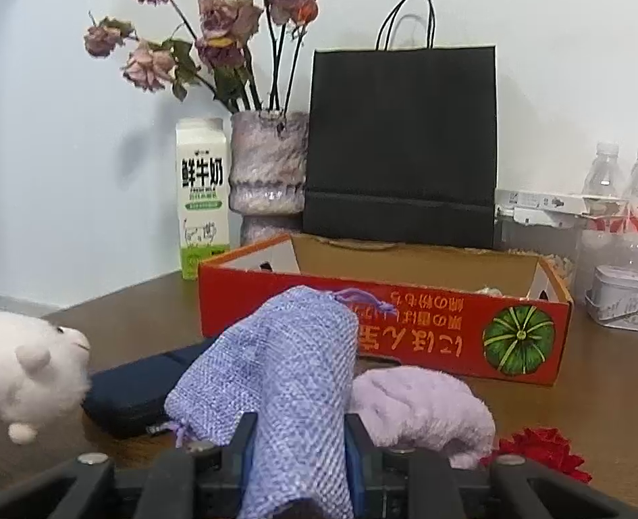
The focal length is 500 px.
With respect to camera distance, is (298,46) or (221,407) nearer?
(221,407)

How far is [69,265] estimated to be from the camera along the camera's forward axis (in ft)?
3.473

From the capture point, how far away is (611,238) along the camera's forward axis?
0.595 meters

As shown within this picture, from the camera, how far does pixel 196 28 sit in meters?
0.838

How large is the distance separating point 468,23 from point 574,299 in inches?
16.64

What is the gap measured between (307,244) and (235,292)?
22.7cm

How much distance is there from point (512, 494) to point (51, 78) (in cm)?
122.6

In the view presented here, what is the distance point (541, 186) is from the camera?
26.45 inches

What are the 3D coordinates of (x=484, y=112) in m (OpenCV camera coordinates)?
(0.202, -0.182, 0.575)

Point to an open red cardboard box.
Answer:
(381,320)

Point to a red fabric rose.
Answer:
[543,449]

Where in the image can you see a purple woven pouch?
(292,381)

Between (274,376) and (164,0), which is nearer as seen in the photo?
(274,376)

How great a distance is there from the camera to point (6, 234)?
3.753ft

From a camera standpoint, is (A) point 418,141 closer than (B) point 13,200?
Yes

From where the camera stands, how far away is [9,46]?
104.6 centimetres

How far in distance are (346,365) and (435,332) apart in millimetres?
276

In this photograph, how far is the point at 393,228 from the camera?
2.122 feet

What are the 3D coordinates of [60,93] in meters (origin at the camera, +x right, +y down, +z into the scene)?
(-0.583, -0.392, 0.997)

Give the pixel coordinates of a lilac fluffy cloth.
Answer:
(421, 408)

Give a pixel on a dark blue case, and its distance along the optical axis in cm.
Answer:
[137, 388], 29.8 cm

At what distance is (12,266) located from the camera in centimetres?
115.2
